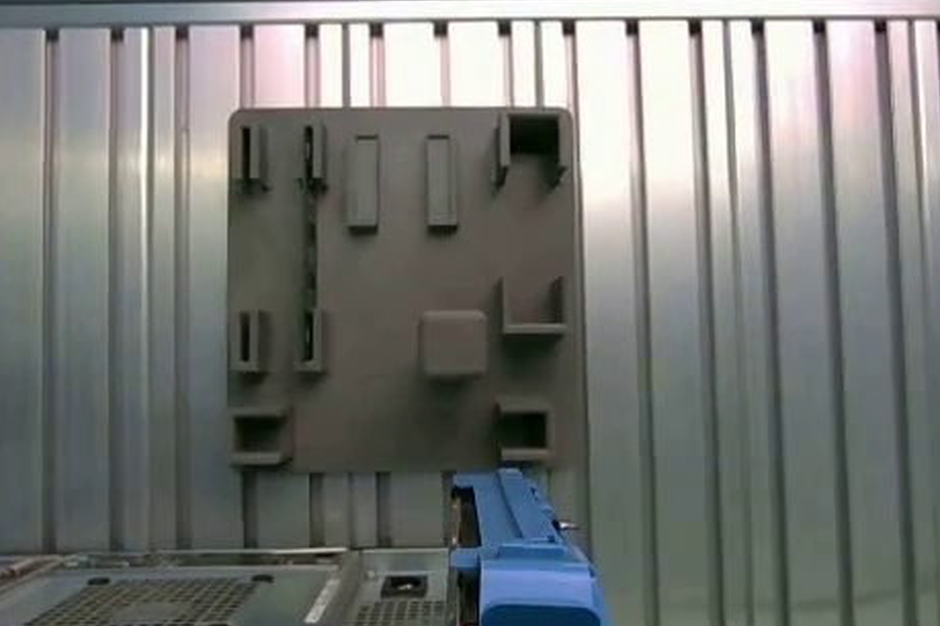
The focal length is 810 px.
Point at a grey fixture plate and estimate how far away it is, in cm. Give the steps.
Location: (461, 228)
Edges: (404, 109), (404, 469)
Apparent span = 469 - 109 = 360 px
Actual span ≈ 21.4 cm
Distance = focal length · actual span / apparent span = 810 · 21.4 / 360 = 48.1 cm
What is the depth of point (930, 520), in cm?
49.4
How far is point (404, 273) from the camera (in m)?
0.48
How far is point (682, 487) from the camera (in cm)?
49.0
